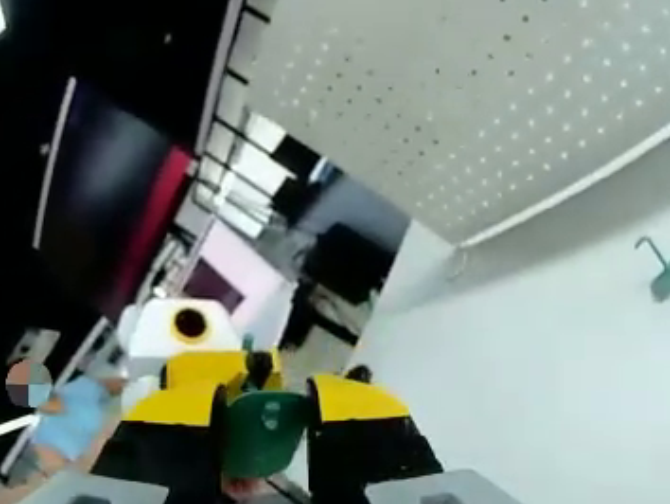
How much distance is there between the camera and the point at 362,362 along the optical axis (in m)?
0.641

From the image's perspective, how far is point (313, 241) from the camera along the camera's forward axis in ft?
10.157

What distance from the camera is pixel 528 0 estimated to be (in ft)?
0.805

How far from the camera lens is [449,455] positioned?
34.1 centimetres

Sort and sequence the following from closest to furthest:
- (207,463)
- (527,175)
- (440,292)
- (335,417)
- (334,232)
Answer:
(207,463), (335,417), (527,175), (440,292), (334,232)

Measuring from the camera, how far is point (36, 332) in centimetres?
373.7

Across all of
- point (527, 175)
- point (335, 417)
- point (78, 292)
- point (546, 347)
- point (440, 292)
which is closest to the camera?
point (335, 417)

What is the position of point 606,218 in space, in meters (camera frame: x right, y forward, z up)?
(0.264, 0.322, 0.020)

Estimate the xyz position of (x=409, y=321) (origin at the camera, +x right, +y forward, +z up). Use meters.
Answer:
(0.113, 0.590, -0.104)

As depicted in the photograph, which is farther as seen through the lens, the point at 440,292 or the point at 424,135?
the point at 440,292

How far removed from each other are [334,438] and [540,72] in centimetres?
34.0

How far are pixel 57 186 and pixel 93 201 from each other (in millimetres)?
116

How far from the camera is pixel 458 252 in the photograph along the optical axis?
0.573 metres

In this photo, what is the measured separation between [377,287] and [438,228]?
7.883 ft

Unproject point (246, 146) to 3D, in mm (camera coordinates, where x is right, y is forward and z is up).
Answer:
(-1219, 5383, 1466)

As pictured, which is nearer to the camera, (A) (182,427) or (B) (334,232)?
(A) (182,427)

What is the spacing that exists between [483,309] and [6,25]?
86.57 inches

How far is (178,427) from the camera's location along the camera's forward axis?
7.8 cm

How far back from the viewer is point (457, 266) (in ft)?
1.824

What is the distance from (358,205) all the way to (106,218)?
6.574ft

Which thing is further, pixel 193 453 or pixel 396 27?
pixel 396 27

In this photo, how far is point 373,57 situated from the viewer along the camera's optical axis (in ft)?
1.184

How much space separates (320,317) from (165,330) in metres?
0.854
